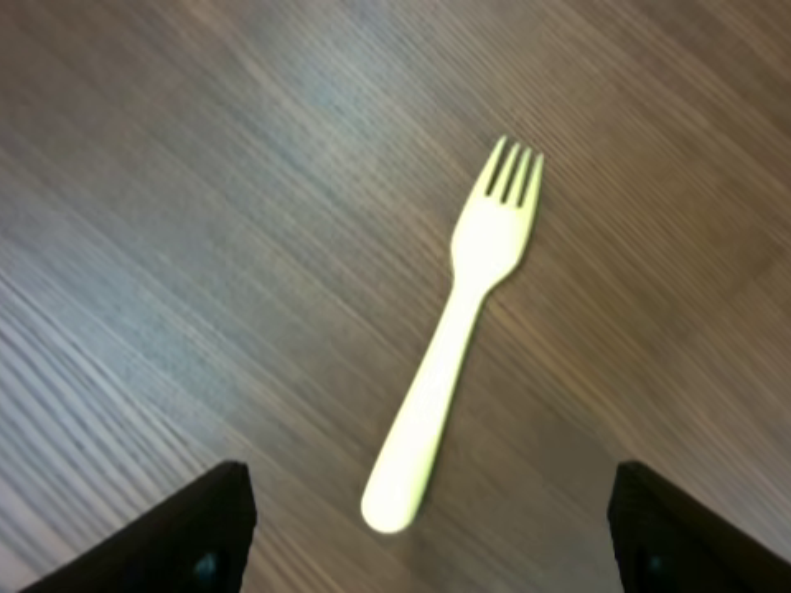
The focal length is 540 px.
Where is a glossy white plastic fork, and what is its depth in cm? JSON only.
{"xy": [493, 228], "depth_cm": 20.0}
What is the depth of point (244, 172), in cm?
21.0
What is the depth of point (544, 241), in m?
0.208
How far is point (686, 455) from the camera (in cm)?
21.2
